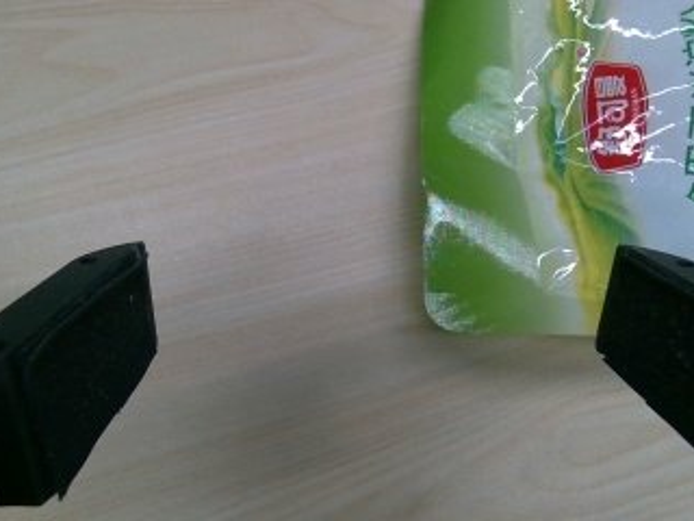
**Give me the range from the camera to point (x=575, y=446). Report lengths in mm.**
Estimated at 141 mm.

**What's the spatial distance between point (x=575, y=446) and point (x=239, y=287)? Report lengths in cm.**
Roughly 11.3 cm.

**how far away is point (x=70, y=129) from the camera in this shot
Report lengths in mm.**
155 mm.

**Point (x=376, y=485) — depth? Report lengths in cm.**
Roughly 13.2 cm.

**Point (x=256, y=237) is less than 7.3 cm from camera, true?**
no

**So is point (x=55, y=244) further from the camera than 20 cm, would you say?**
no

